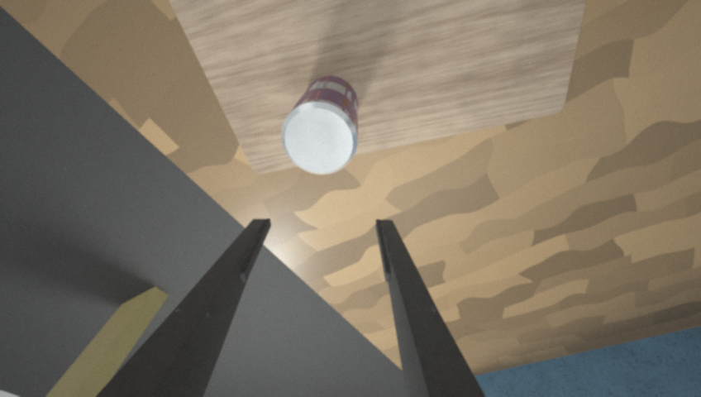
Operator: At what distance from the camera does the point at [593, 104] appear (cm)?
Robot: 32.1 centimetres
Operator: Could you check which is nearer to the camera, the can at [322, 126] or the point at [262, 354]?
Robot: The can at [322, 126]
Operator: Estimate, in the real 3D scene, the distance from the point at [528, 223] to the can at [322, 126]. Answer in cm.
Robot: 38.2 centimetres
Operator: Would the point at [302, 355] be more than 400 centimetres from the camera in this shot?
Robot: No
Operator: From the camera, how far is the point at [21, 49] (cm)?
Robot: 91.9 centimetres
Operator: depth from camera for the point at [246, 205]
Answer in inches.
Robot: 16.6 inches
